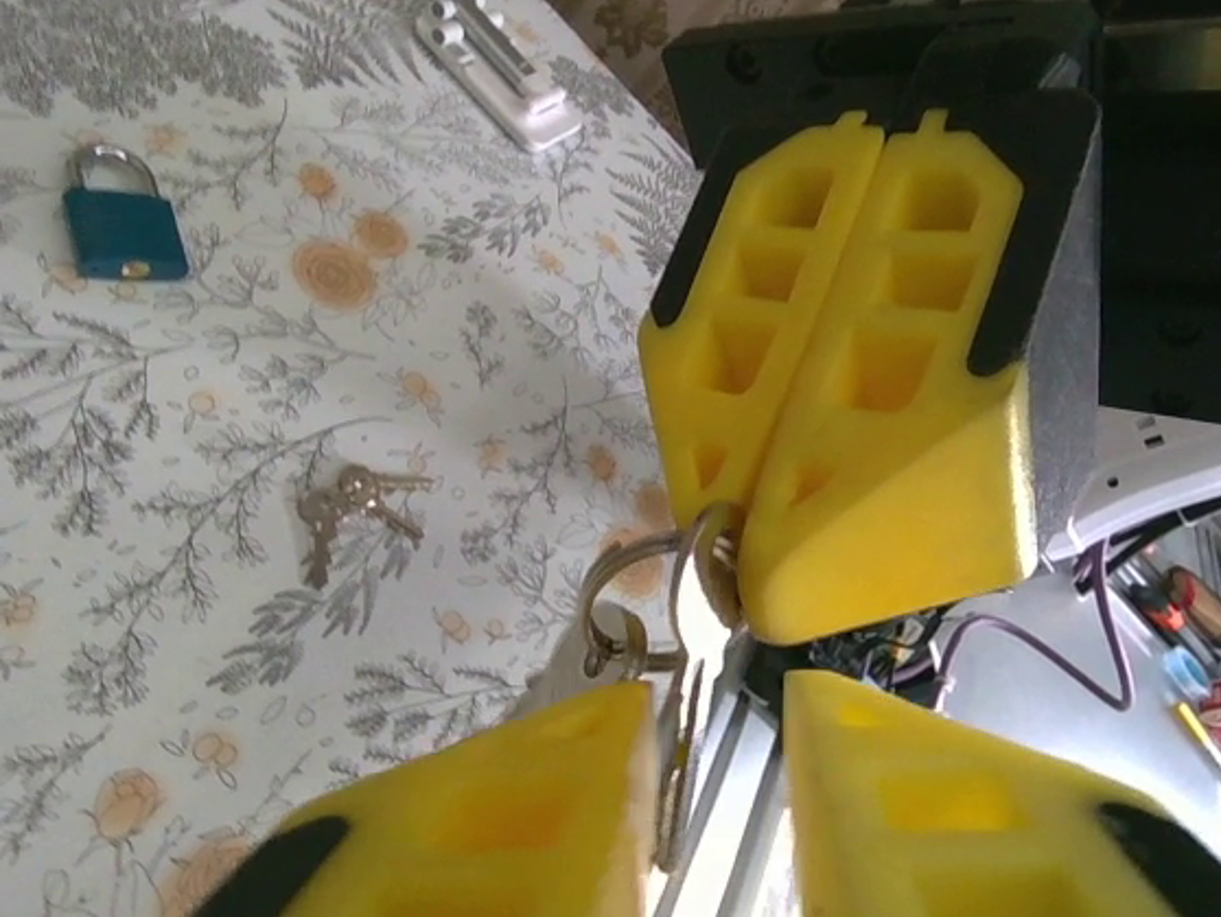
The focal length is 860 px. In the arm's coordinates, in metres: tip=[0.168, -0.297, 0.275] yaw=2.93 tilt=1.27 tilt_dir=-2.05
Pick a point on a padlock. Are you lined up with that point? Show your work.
Padlock: at (121, 230)
Where the gripper would land if lowered vertically: below the image
Error right in the image ≈ -0.112 m
Error up in the image ≈ 0.237 m
Image right, in the arm's axes = (cos(yaw), sin(yaw)) = (cos(2.93), sin(2.93)) = (-0.978, 0.210)
Image up, in the arm's axes = (-sin(yaw), cos(yaw)) = (-0.210, -0.978)
Move = error right × image right + error up × image up = -0.112 × (-0.978, 0.210) + 0.237 × (-0.210, -0.978) = (0.060, -0.255) m
New position = tip + move = (0.168, -0.297) + (0.060, -0.255) = (0.228, -0.552) m
Distance to move = √(0.060² + (-0.255)²) = 0.262 m
Lined up (within 0.02 m)? 0.262 ≥ 0.02, so no
